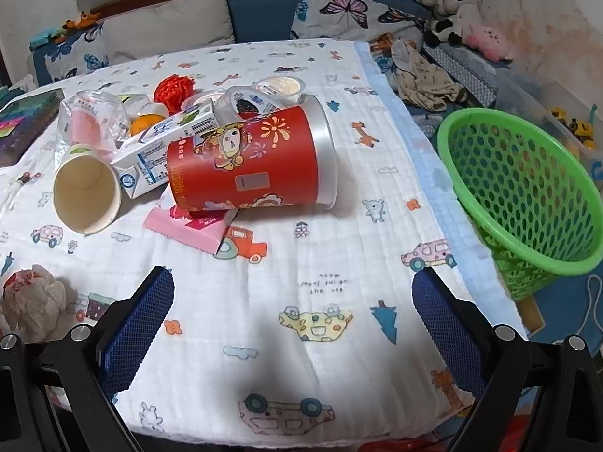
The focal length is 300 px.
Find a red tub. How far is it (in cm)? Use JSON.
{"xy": [252, 163], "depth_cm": 19.9}
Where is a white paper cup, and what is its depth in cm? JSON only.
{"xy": [86, 193], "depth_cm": 23.2}
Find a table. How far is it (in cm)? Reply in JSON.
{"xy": [339, 260], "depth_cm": 21.8}
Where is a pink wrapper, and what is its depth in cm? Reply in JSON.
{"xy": [189, 229], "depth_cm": 22.6}
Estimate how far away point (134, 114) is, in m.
0.314
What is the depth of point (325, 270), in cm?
21.1
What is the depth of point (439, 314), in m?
0.084
